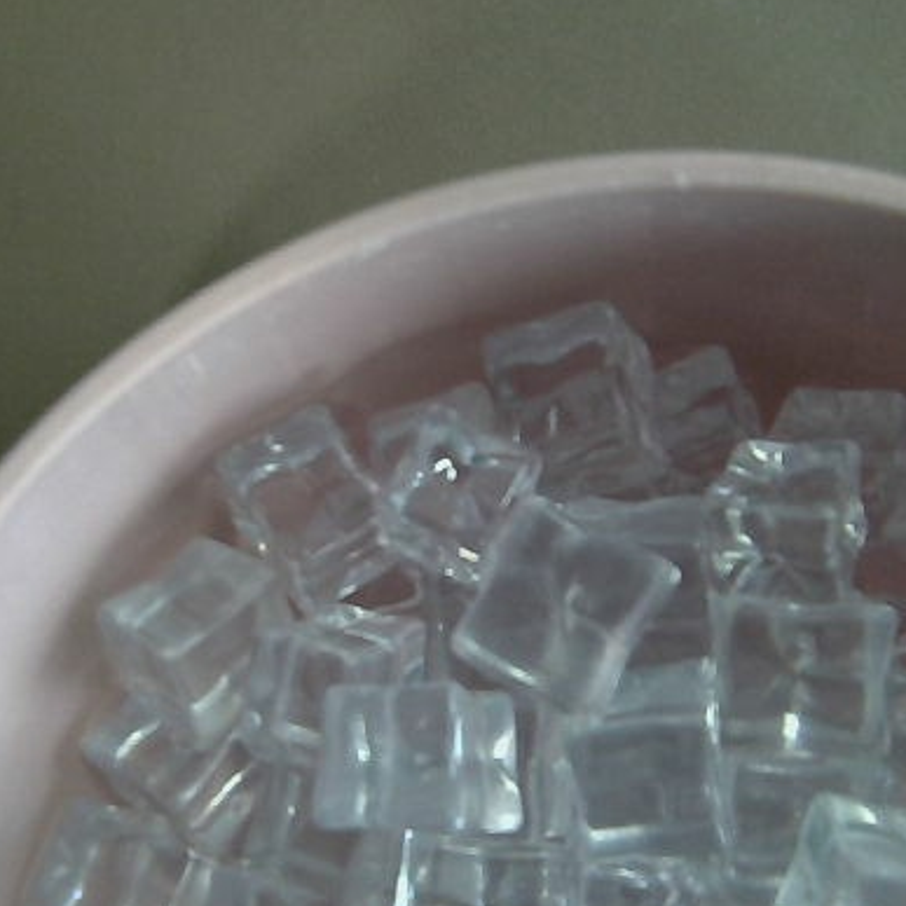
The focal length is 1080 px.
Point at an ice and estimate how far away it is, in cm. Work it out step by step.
Position in the image: (417, 757)
Endpoints: (321, 758), (516, 758)
Apparent span = 516 - 321 = 195 px
True span ~ 2.8 cm
Distance = focal length * true span / apparent span = 1080 * 2.8 / 195 = 15.5 cm
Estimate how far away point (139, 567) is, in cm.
17.1
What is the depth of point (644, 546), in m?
0.16
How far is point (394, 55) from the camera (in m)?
0.20
